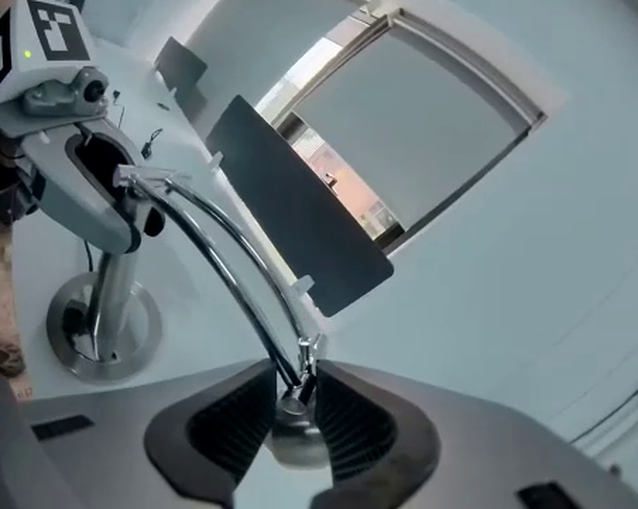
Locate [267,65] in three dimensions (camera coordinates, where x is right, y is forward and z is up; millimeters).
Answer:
(-227, 806, 905)

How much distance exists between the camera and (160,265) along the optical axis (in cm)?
32.0

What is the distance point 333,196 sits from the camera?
54.2 centimetres

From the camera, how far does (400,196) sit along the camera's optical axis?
2.452 ft

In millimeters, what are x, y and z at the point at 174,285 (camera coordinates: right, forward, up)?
(-250, 320, -53)

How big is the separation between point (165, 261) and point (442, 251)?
0.632 meters

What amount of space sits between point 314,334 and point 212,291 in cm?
29.0

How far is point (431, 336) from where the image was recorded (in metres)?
0.551

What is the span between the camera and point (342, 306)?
1.828 ft

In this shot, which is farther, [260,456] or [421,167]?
[421,167]

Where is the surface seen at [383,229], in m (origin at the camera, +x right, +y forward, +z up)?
(0.269, 0.878, 0.107)

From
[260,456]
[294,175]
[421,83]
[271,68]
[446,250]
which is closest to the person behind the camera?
[260,456]

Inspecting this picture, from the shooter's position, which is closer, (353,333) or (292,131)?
(353,333)

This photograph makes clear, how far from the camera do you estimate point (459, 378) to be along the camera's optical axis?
52.9cm

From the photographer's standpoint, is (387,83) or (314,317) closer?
(314,317)

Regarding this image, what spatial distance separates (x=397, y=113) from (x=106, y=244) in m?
0.900

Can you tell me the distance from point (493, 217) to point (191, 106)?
5.070 ft

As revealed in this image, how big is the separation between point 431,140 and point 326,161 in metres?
0.459

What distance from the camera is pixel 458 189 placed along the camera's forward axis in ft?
2.208

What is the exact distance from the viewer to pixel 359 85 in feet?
2.380

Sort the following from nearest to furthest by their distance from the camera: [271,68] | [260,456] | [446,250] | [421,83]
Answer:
[260,456] < [446,250] < [421,83] < [271,68]

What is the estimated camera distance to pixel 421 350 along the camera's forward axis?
1.850 feet

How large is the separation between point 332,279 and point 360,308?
0.135 meters
